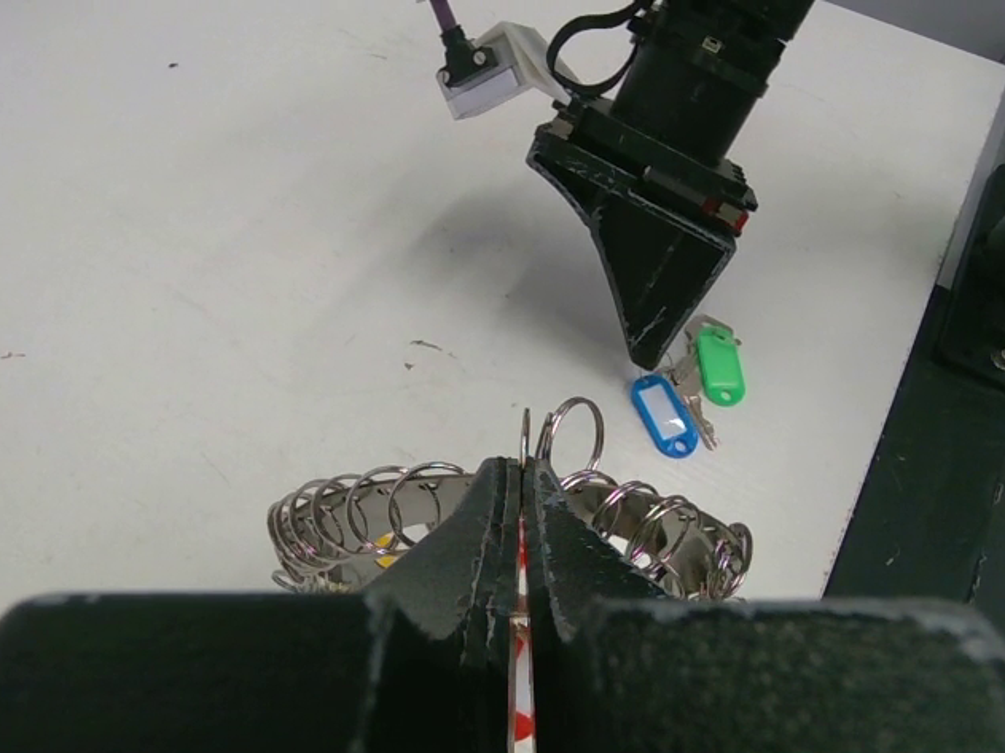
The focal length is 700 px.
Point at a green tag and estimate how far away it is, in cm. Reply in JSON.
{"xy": [720, 362], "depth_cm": 38.0}
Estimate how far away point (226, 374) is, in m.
0.359
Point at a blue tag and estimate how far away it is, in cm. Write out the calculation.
Pixel: (668, 422)
Opposite edges: (642, 377), (687, 456)
Apparent span = sqrt((687 - 642)^2 + (456 - 377)^2) = 91 px
Real span ≈ 4.8 cm
Depth = focal length * real span / apparent span = 700 * 4.8 / 91 = 36.9 cm
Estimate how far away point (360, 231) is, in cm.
42.1
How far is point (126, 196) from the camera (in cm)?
42.3
